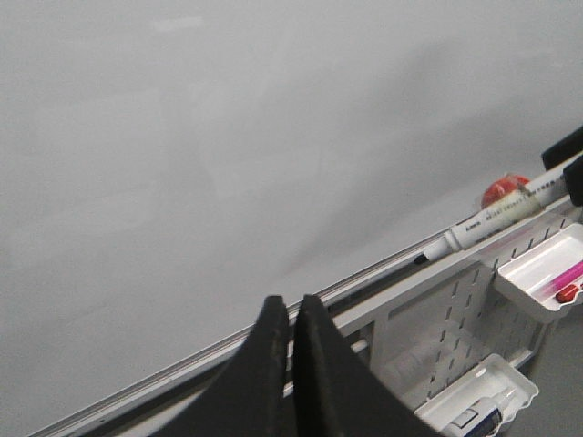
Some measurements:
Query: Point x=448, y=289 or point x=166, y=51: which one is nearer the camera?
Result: point x=166, y=51
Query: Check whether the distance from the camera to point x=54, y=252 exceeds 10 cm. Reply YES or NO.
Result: YES
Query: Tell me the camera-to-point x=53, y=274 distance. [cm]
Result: 23.8
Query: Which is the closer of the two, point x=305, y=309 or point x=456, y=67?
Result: point x=305, y=309
